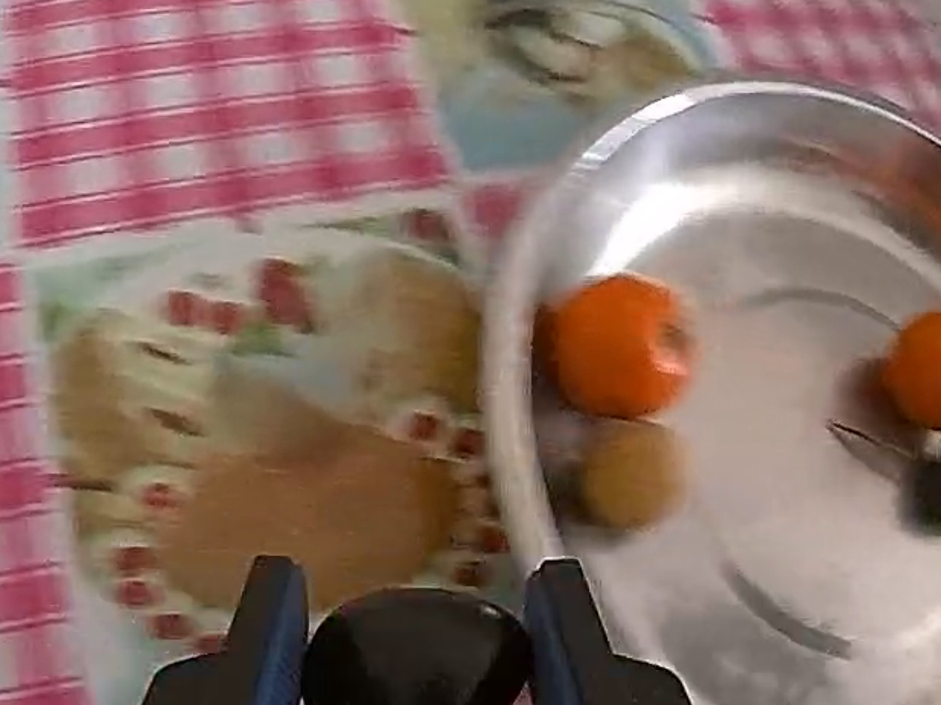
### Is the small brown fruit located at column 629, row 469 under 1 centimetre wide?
No.

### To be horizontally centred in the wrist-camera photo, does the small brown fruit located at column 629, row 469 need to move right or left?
Left.

